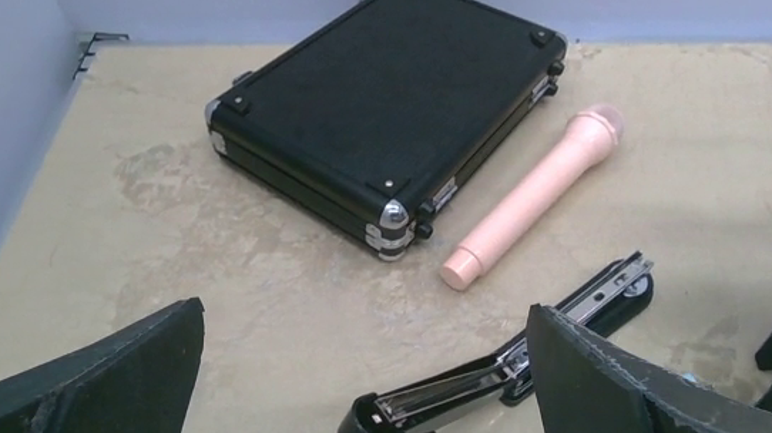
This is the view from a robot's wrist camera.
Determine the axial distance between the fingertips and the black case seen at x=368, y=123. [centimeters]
28.5 cm.

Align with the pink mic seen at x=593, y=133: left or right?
Going by the photo, right.

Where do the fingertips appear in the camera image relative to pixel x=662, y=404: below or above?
The fingertips appear above pixel x=662, y=404 in the camera image.

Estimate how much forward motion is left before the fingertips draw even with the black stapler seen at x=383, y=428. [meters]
0.021 m or so.

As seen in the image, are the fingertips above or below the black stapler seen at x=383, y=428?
The fingertips appear above the black stapler seen at x=383, y=428 in the image.

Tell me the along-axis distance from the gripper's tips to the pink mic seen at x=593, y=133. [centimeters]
Estimated 30.0 cm.

